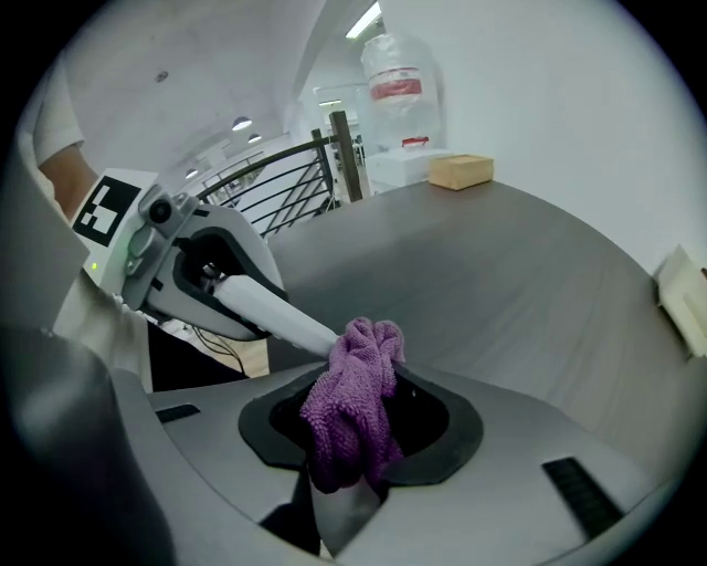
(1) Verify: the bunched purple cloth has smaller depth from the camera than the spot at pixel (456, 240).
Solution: yes
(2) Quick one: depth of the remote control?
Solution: I don't see the remote control anywhere in the frame.
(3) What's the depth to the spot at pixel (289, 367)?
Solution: 17 cm
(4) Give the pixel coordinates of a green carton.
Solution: I don't see any green carton in this image.
